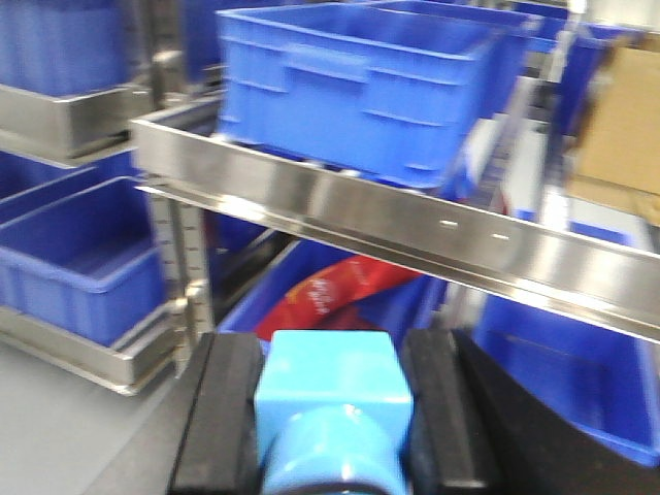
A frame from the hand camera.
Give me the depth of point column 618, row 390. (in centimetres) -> approximately 101.6 cm
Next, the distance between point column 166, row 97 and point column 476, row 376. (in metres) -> approximately 0.935 m
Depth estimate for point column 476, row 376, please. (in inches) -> approximately 3.8 in
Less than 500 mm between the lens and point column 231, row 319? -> no
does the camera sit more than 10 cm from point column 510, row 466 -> no
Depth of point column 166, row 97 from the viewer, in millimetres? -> approximately 936 mm
